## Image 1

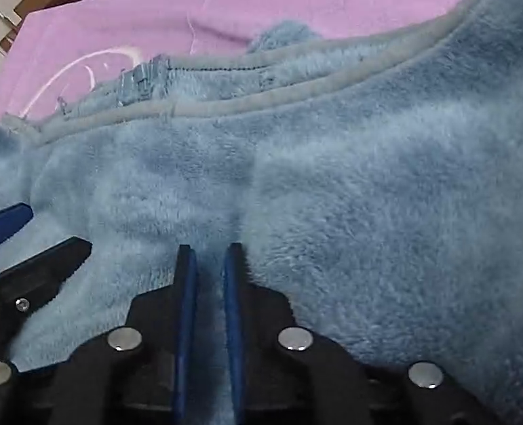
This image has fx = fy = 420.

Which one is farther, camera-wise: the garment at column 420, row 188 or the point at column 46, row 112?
The point at column 46, row 112.
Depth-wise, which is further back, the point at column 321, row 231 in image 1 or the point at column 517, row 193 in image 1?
The point at column 321, row 231 in image 1.
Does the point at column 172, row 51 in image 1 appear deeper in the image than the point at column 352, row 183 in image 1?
Yes.
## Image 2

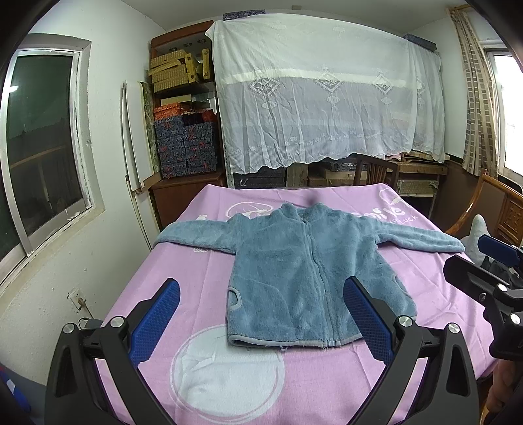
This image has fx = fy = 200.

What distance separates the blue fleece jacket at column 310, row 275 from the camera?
36cm.
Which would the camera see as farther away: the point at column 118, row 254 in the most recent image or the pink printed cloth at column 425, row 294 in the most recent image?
The point at column 118, row 254 in the most recent image.
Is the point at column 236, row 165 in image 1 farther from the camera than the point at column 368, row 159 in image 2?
No.
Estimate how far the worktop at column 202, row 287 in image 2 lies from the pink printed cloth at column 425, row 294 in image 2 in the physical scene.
45cm.
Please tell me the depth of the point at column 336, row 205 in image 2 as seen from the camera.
70cm.
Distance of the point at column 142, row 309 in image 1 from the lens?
9cm.
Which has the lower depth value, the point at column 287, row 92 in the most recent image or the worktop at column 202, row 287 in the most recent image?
The worktop at column 202, row 287 in the most recent image.
